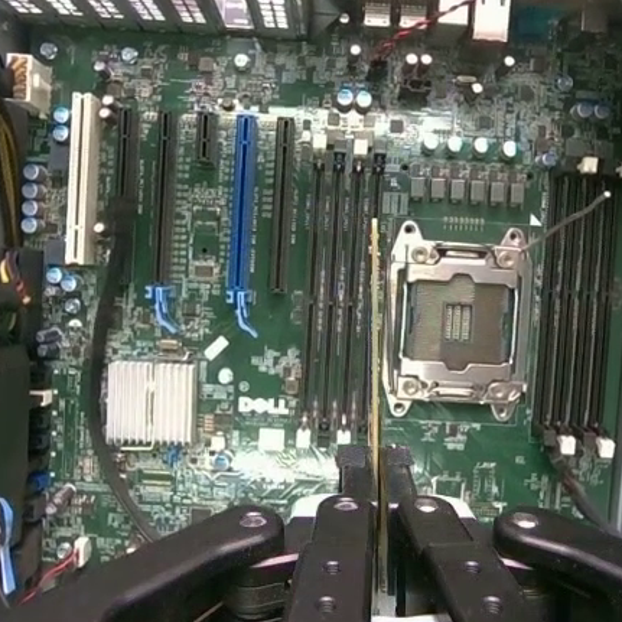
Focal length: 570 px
Would the silver heatsink near x=150, y=394 go between two walls 88 millimeters apart? Yes or no? Yes
What depth does the camera see the motherboard near x=347, y=276 at, in mm? No need to be exact. 299
